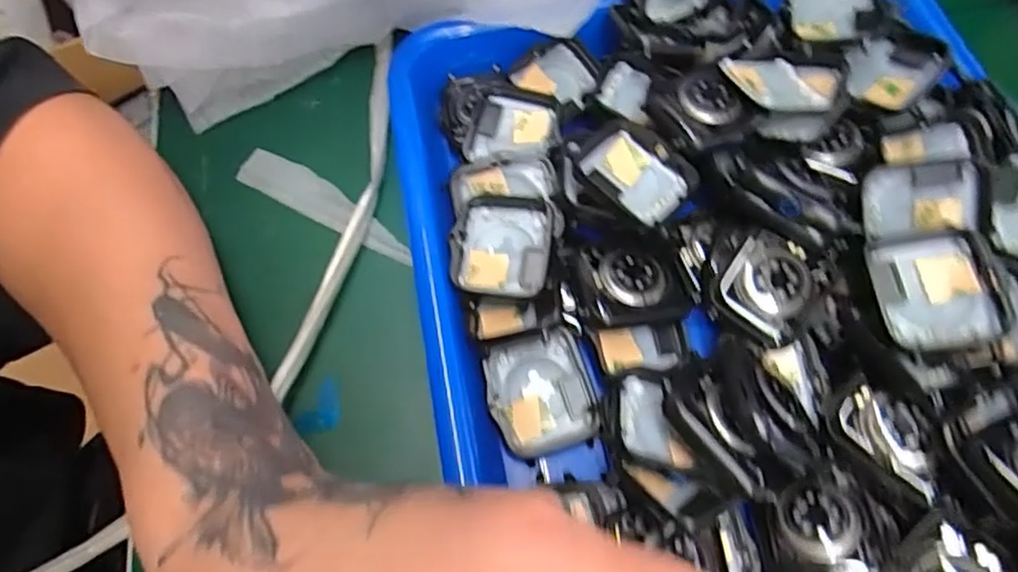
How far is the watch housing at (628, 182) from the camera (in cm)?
25.6
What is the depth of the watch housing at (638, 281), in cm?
25.4
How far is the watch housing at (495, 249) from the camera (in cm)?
25.8
